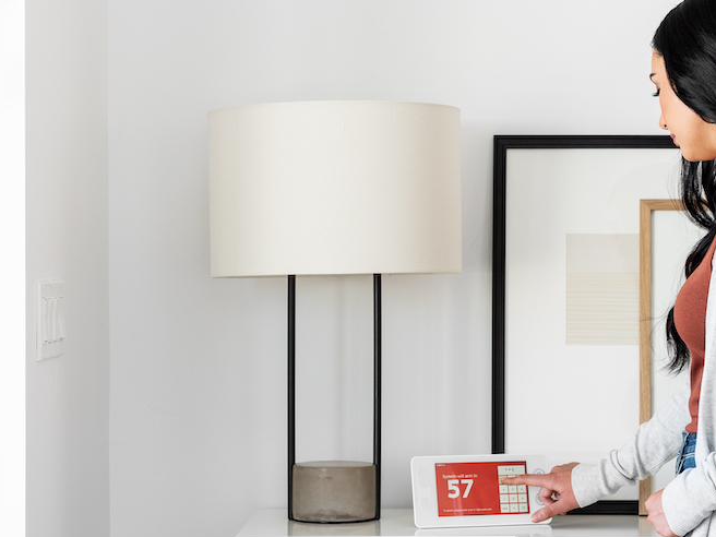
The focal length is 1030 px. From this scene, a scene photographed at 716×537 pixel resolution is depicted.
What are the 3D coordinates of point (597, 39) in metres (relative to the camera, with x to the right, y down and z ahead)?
(0.45, -0.43, 1.89)

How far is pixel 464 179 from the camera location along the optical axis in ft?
6.30

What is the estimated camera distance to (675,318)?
1360 millimetres

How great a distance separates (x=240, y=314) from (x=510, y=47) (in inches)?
27.9

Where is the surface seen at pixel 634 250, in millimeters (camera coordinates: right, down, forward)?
(505, -33, 1848)

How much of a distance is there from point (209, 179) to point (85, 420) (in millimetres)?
460

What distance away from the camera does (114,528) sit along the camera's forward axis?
198cm

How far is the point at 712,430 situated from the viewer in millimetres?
1230

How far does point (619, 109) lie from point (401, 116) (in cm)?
52

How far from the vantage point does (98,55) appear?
74.6 inches

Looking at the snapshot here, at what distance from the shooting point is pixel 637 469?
5.30 ft

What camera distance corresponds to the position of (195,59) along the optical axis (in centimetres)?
197

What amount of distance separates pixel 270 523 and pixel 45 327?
0.50m

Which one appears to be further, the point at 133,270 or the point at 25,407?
the point at 133,270

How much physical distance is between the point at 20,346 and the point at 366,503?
0.60 m

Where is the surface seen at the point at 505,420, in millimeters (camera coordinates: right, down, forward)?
(270, 278, 1876)

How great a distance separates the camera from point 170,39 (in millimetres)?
1970

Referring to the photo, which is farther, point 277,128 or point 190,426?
point 190,426

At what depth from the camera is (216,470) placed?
1.97 metres

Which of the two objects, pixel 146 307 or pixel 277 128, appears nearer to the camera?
pixel 277 128

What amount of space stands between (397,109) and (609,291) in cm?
56
